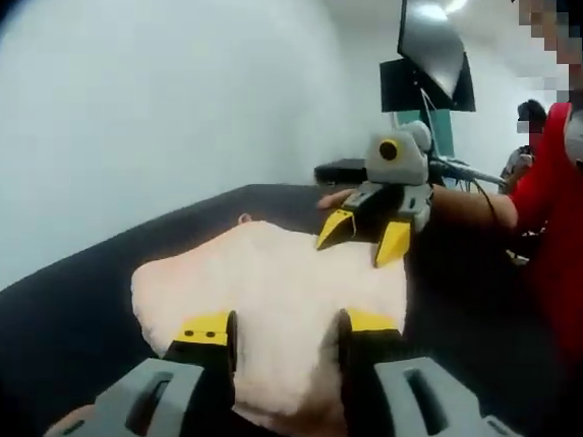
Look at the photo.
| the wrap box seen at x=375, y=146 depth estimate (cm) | not visible |
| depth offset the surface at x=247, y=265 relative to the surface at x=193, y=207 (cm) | -32 |
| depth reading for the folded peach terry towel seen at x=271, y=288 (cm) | 15 |
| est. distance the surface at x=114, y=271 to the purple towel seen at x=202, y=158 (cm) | not found |
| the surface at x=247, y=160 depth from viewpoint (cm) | 73 |
